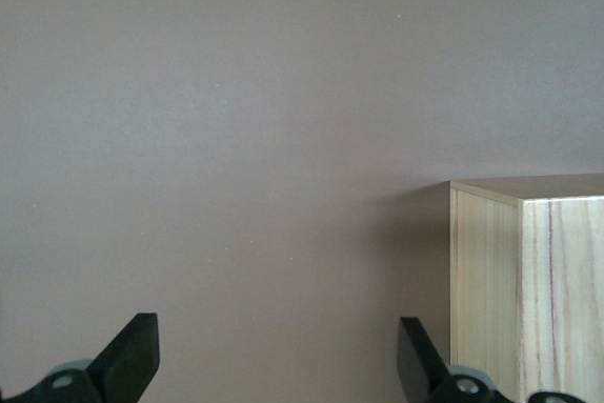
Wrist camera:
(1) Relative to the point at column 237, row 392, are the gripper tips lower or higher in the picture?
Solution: higher
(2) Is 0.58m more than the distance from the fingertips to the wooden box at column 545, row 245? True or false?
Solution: true
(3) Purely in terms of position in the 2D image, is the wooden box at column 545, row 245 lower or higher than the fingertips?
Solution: higher
